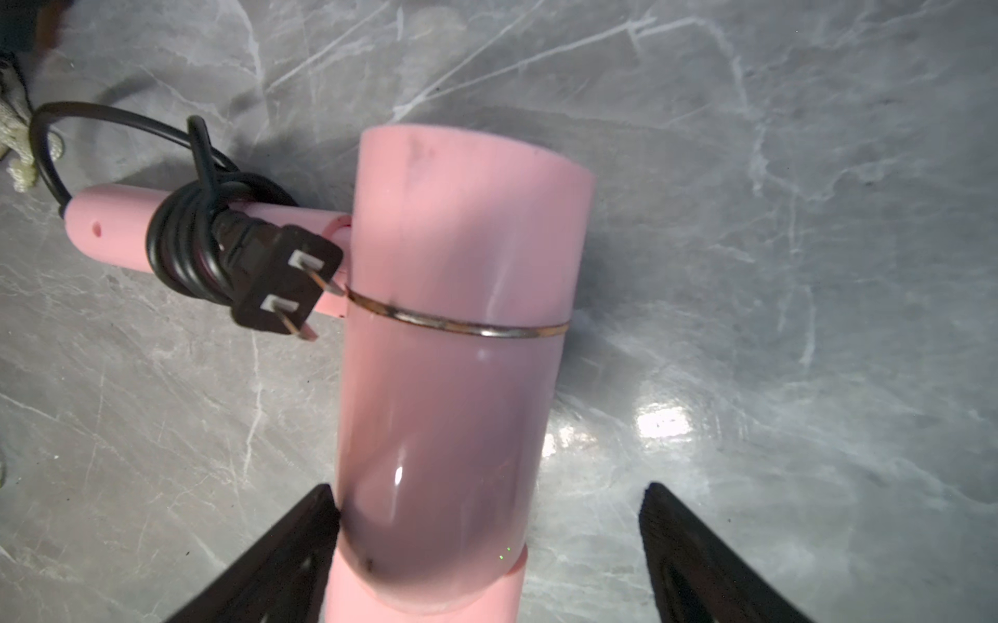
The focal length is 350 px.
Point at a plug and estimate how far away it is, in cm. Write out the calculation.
Pixel: (278, 262)
Endpoints: (259, 330), (285, 225)
Size in pixels = √((285 − 259)² + (330 − 225)²) = 108 px
Physical size ≈ 2.7 cm
Distance = focal length × physical size ÷ size in pixels = 350 × 2.7 ÷ 108 = 8.8 cm
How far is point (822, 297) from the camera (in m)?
0.12
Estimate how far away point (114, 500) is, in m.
0.20
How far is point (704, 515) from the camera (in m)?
0.14
